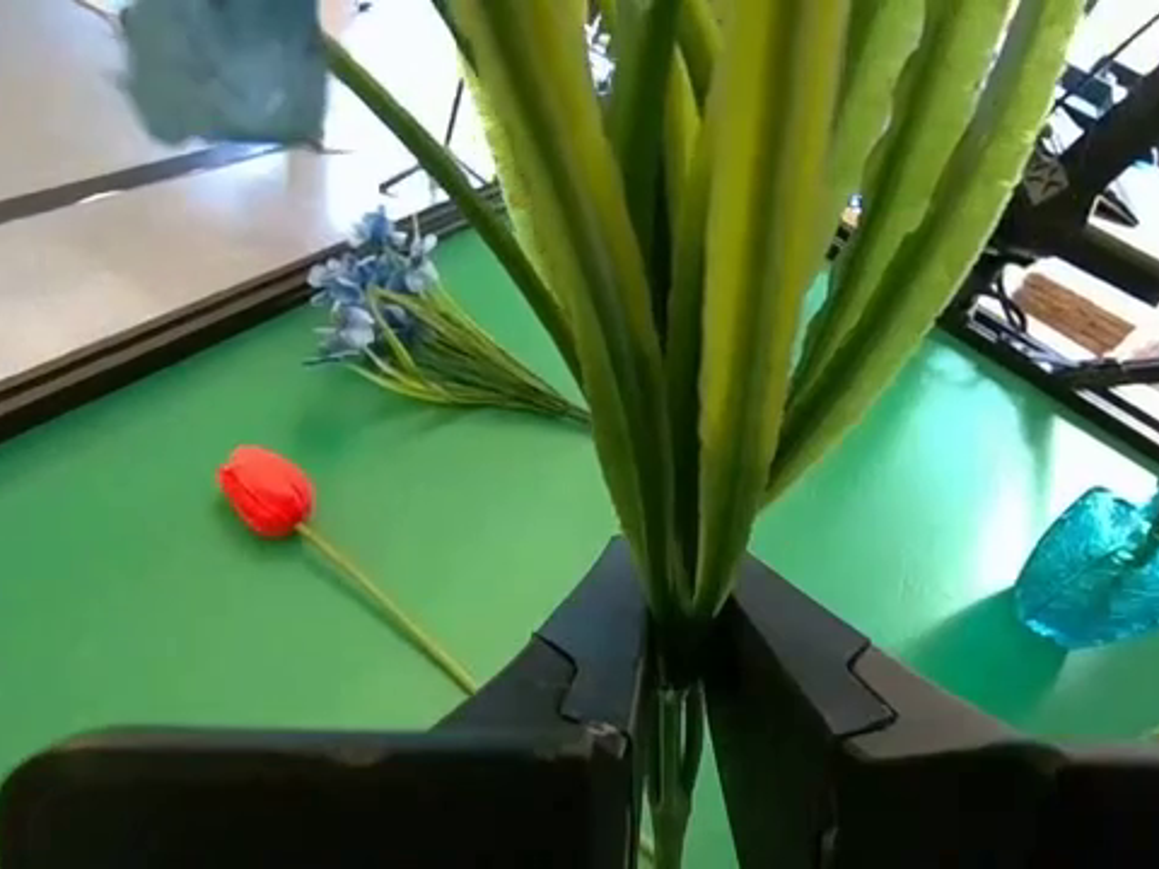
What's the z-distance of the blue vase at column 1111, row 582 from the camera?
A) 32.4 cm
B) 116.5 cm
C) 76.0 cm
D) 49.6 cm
D
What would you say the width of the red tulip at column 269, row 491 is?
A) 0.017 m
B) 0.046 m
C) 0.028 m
B
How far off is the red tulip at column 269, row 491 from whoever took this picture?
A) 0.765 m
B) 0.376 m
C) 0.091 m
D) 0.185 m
B
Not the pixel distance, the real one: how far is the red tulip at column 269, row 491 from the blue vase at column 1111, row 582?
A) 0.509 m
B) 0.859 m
A
